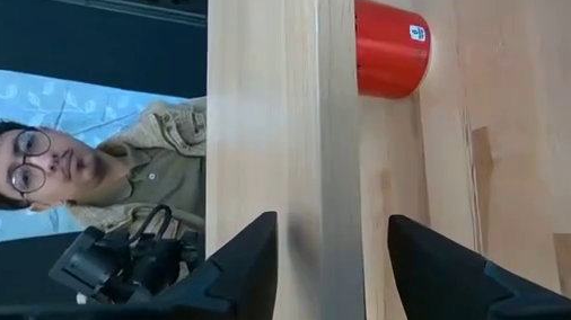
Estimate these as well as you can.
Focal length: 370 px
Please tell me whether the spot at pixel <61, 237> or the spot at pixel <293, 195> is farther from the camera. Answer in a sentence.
Between the spot at pixel <293, 195> and the spot at pixel <61, 237>, the one that lies farther from the camera is the spot at pixel <61, 237>.
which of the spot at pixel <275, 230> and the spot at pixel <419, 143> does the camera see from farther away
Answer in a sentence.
From the camera's viewpoint, the farther of the spot at pixel <275, 230> and the spot at pixel <419, 143> is the spot at pixel <419, 143>.
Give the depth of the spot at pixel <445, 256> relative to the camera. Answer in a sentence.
The range from the camera to the spot at pixel <445, 256> is 2.9 in.
